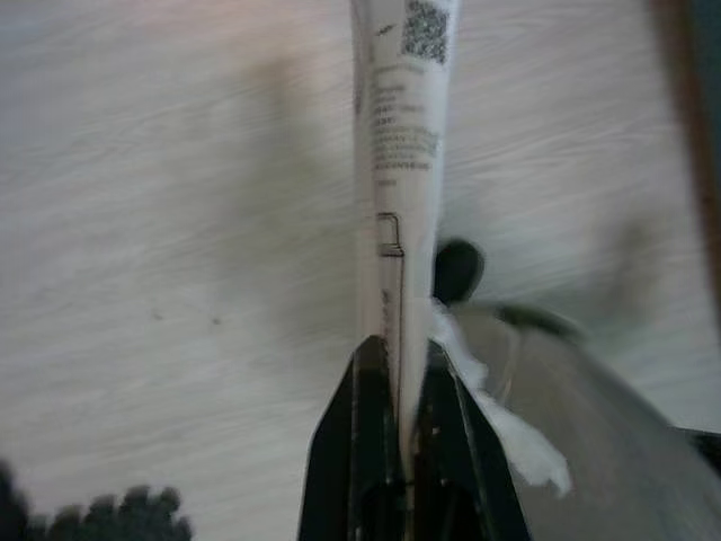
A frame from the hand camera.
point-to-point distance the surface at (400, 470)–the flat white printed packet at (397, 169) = 47 millimetres
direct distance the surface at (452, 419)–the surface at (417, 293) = 21 millimetres
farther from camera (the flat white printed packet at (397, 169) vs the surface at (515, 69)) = The surface at (515, 69)
